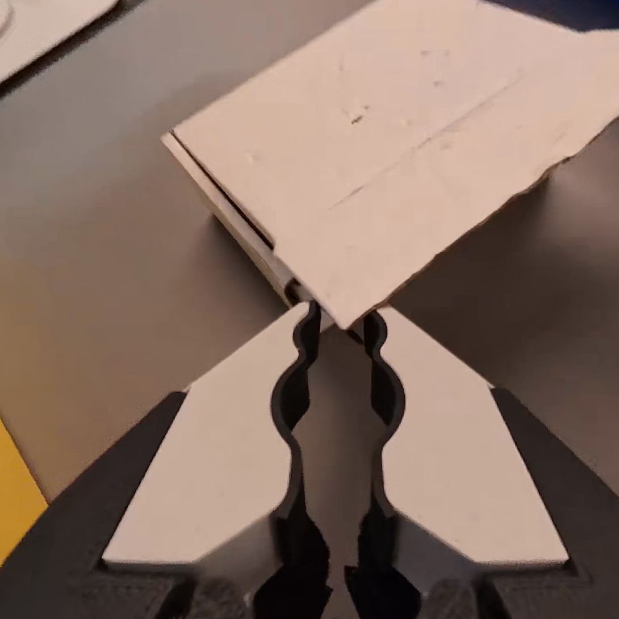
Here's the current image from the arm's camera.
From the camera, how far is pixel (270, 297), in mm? It's roughly 237 millimetres from the lens.
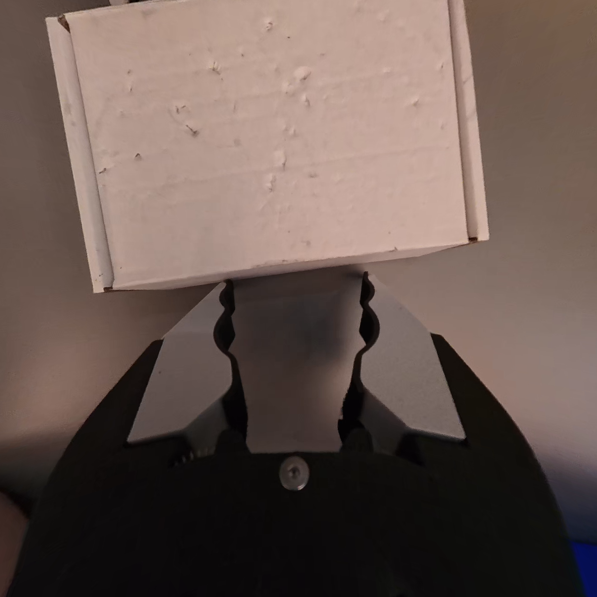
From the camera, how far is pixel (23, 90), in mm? It's roughly 146 millimetres from the lens.
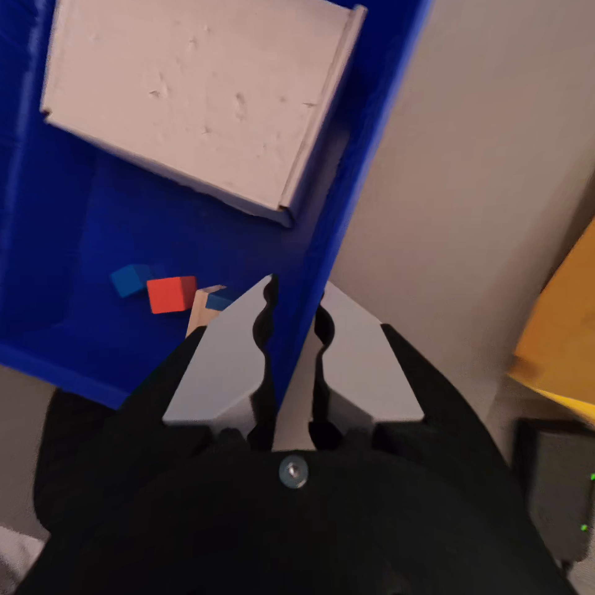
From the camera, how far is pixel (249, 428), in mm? It's roughly 74 millimetres from the lens.
